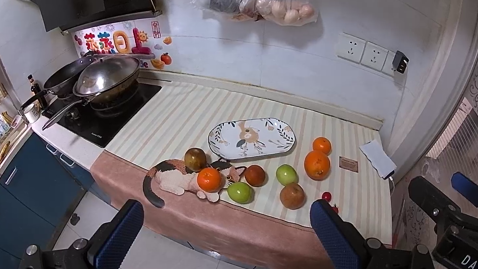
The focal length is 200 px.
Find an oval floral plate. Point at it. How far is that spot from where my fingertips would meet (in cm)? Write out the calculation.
Where the fingertips would meet: at (225, 193), depth ≈ 13.1 cm
Oval floral plate: at (257, 136), depth ≈ 65.2 cm
Forward = object depth - fingertip depth = 65.2 - 13.1 = 52.1 cm
Right of the fingertips ≈ 10.0 cm
Down from the fingertips ≈ -4.8 cm
Total distance = √(forward² + right² + down²) = √(52.1² + 10.0² + (-4.8)²) = 53.3 cm
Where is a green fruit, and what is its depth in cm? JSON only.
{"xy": [286, 175], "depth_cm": 51.0}
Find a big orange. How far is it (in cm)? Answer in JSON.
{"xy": [317, 165], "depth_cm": 50.5}
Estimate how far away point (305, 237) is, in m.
0.431
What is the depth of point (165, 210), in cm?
49.6
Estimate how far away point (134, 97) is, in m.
0.841
